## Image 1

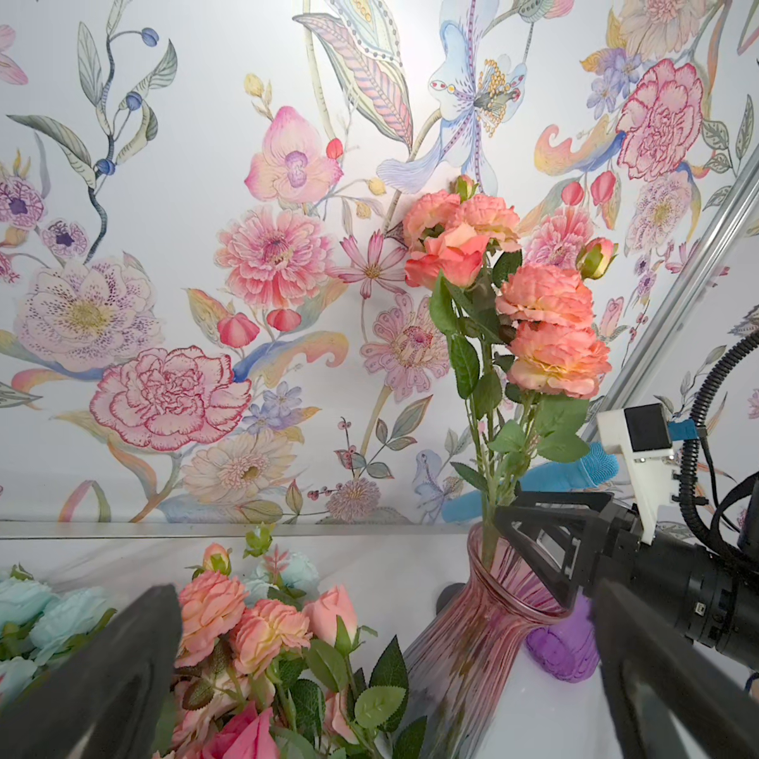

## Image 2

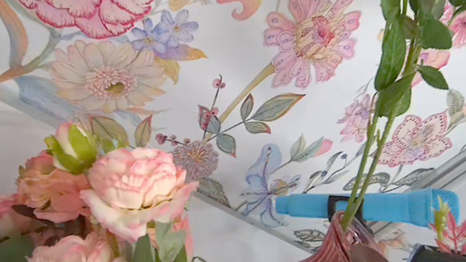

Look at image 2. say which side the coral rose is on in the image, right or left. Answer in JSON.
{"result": "left"}

